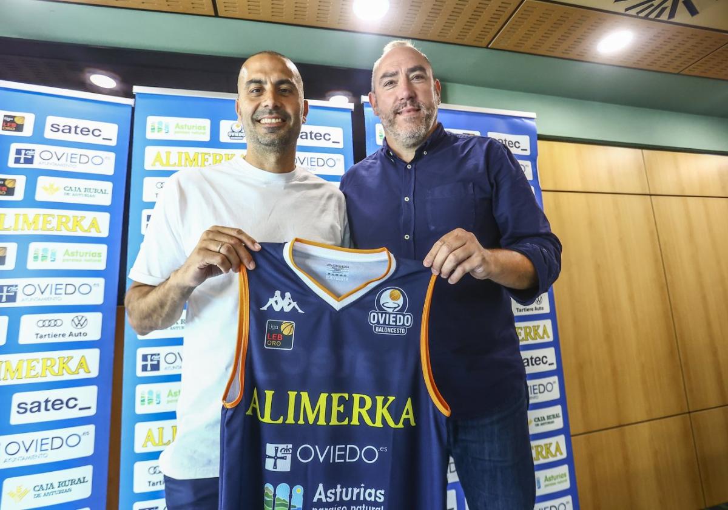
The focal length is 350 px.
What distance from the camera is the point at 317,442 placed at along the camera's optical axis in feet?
2.74

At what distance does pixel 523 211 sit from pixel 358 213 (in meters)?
0.56

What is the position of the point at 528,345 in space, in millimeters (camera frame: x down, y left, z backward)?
(577, -1051, -2264)

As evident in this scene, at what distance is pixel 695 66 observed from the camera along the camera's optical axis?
2.71 m

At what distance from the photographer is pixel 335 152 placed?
2.16 metres

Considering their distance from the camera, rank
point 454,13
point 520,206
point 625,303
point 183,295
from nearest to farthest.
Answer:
point 183,295, point 520,206, point 454,13, point 625,303

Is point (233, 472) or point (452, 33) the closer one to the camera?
point (233, 472)

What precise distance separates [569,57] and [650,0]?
54cm

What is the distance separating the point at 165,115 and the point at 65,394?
1.50 meters

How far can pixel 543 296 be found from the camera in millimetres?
2334

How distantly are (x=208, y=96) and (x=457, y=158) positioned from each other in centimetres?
154

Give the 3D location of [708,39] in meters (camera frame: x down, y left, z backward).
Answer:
(-1.45, -2.32, -2.38)

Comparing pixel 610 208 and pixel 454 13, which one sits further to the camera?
pixel 610 208

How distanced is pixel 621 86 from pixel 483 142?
2569 millimetres

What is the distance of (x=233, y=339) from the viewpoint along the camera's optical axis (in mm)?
1029

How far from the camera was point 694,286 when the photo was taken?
10.5 feet

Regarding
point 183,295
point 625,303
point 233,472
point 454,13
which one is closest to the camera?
point 233,472

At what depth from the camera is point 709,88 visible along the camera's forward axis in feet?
10.00

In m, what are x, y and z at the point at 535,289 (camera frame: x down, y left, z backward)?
(0.10, -0.51, -1.06)

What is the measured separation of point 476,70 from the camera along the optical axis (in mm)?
2580

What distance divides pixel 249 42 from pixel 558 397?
2.96m

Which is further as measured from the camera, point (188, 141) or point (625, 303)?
point (625, 303)

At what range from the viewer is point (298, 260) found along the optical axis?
95 cm
